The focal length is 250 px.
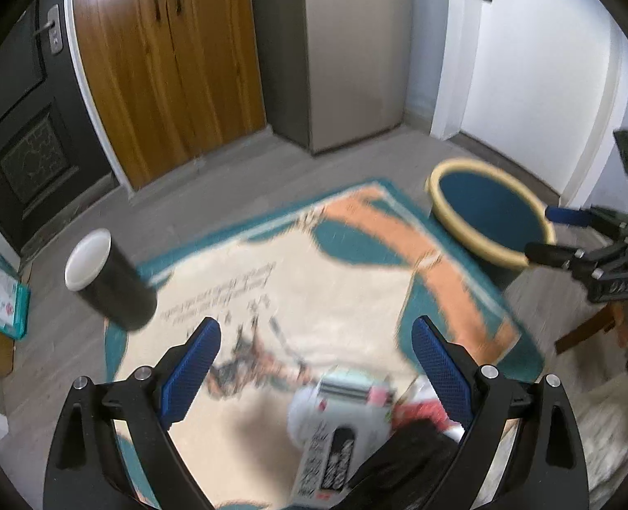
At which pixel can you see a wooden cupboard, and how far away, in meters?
(167, 75), 0.545 meters

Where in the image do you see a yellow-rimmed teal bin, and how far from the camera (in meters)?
(484, 173), 0.412 meters

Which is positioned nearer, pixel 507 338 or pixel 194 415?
pixel 194 415

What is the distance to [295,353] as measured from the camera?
250mm

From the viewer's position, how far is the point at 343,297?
289 mm

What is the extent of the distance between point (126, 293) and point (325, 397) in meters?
0.241

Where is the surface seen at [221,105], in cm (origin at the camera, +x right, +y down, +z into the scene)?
(-33.2, -53.3, 74.9)

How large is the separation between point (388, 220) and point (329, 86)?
625 millimetres

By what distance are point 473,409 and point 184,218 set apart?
0.841 m

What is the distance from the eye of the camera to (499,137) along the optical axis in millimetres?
941

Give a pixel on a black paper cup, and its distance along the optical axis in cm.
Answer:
(110,280), 20.3 cm

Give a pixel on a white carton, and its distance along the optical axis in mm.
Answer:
(340,428), 172 mm

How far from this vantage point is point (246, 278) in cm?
31.0

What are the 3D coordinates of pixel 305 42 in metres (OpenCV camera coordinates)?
(-0.028, -0.635, 0.561)

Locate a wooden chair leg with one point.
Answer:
(587, 334)

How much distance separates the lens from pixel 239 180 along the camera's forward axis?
84.0 cm

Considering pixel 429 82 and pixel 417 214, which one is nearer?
pixel 417 214

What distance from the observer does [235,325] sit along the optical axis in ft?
0.892

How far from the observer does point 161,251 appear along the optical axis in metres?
0.655

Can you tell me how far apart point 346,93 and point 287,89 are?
211mm

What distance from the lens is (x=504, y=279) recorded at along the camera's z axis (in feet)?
1.042

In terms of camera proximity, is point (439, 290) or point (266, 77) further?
point (266, 77)
